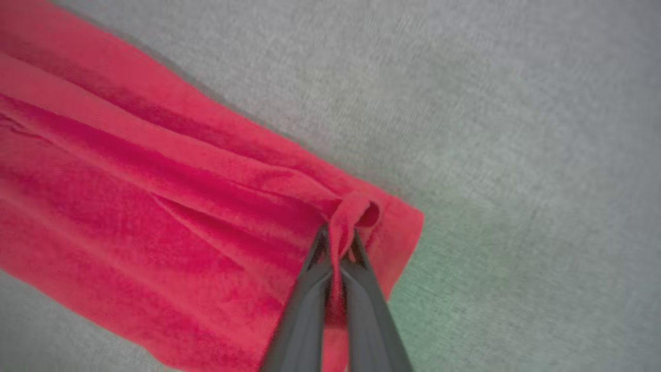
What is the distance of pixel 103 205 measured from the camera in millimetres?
128

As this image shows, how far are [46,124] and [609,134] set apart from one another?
30.2 cm

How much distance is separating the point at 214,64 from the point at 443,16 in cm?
12.7

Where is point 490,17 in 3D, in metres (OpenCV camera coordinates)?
(0.090, -0.094, 0.138)

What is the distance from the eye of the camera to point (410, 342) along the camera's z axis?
12.7 centimetres

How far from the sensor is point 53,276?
0.130 meters

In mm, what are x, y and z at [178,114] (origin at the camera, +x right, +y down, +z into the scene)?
(-75, -35, 126)

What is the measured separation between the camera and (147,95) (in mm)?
127

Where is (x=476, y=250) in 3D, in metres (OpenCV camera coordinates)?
(0.074, 0.033, 0.127)

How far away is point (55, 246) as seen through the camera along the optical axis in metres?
0.131

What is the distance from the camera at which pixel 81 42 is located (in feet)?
0.423

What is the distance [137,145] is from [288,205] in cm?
8.0

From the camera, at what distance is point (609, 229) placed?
0.129m

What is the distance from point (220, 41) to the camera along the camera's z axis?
134 millimetres

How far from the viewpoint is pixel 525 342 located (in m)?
0.125

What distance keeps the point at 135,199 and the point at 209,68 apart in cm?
7.8

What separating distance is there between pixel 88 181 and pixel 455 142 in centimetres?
19.2

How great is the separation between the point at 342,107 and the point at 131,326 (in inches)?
6.22
